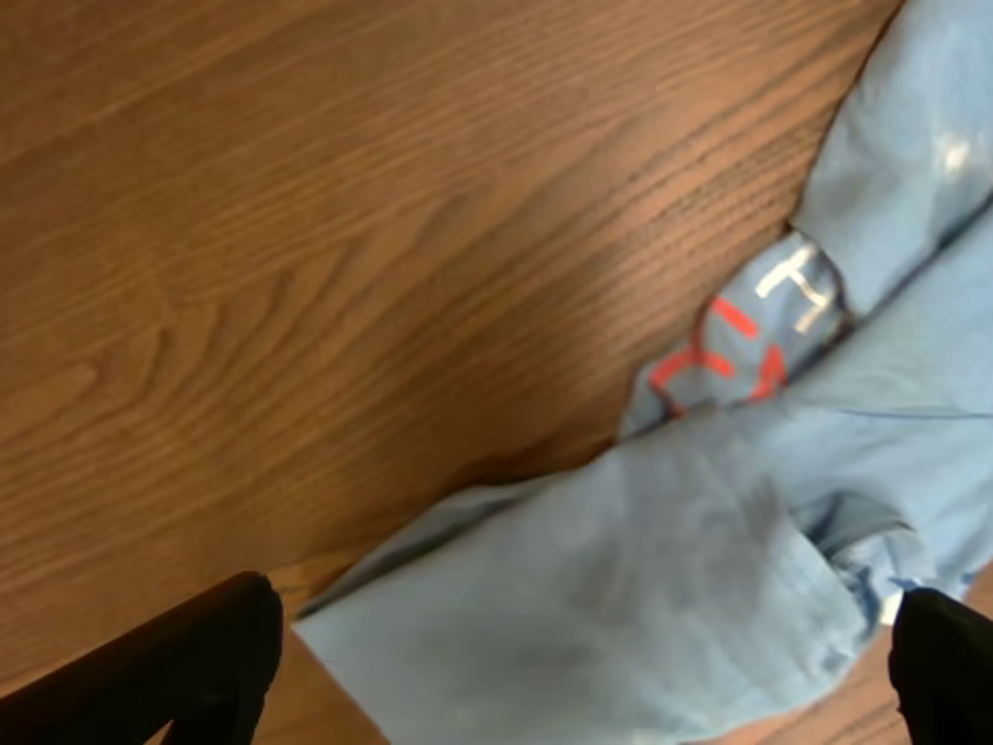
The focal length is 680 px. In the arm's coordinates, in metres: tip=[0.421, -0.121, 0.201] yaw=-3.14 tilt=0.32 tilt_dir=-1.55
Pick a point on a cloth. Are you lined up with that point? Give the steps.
Cloth: pixel (634, 599)
Where the gripper would land: (593, 389)
Error right in the image ≈ 0.020 m
Error up in the image ≈ -0.096 m
Image right, in the arm's axes = (cos(yaw), sin(yaw)) = (cos(-3.14), sin(-3.14)) = (-1.000, -0.002)
Image up, in the arm's axes = (-sin(yaw), cos(yaw)) = (0.002, -1.000)
Move = error right × image right + error up × image up = 0.020 × (-1.000, -0.002) + (-0.096) × (0.002, -1.000) = (-0.020, 0.096) m
Target = tip + move = (0.421, -0.121) + (-0.020, 0.096) = (0.401, -0.025) m
Distance to move = √((-0.020)² + 0.096²) = 0.098 m
Lined up (within 0.02 m)? 0.098 ≥ 0.02, so no
